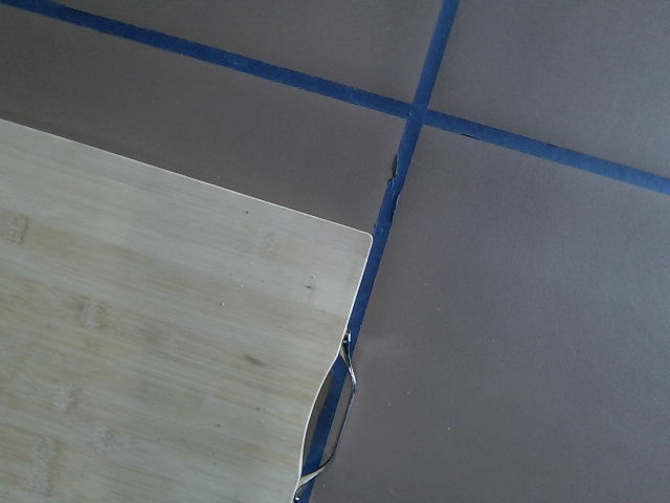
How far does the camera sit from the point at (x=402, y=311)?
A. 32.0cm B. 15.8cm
A
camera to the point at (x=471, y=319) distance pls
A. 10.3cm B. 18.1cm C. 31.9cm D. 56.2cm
C
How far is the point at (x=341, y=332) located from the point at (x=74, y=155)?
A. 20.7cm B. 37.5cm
A
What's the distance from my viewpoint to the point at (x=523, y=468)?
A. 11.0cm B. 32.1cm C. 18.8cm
B
